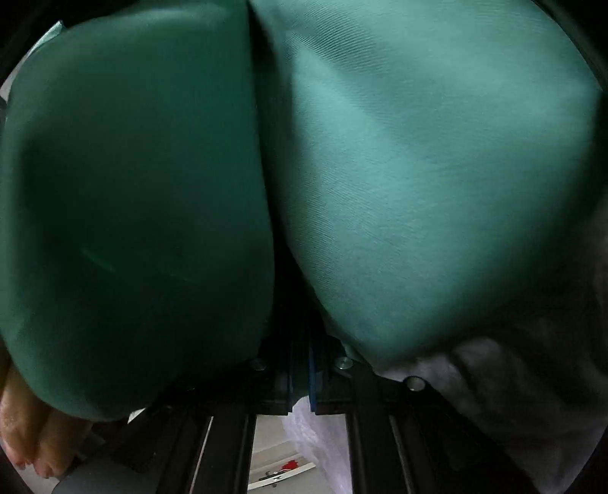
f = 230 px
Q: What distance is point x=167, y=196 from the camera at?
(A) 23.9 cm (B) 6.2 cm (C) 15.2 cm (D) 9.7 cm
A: B
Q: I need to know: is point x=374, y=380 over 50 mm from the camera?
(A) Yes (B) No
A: A
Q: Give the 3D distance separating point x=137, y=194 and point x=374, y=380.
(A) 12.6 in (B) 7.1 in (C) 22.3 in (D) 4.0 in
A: D
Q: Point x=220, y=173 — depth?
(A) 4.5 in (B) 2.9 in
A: B
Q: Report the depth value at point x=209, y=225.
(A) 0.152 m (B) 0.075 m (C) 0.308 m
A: B
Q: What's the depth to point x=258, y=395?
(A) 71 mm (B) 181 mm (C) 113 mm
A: A
